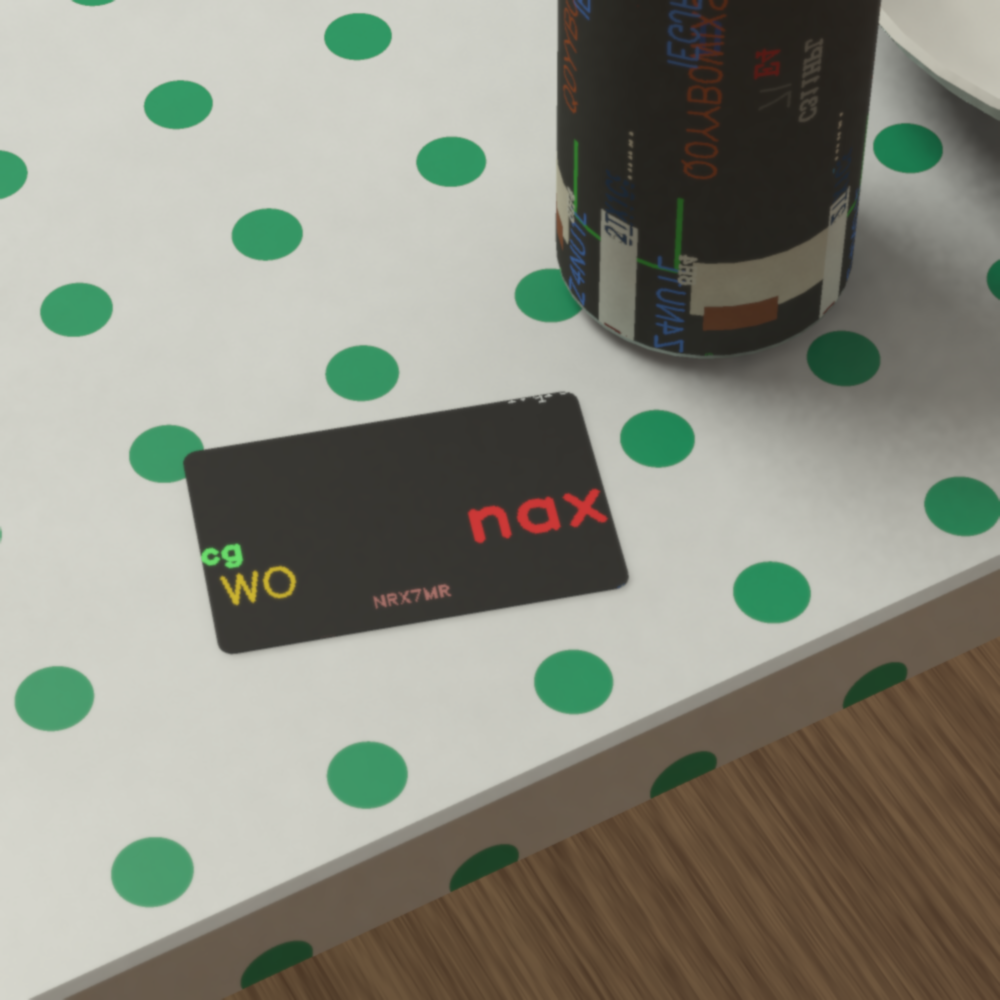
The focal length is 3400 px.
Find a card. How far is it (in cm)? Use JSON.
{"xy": [401, 522], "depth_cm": 71.2}
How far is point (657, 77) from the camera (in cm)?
67.3
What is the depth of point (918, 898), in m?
1.691
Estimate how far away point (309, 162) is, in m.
0.778
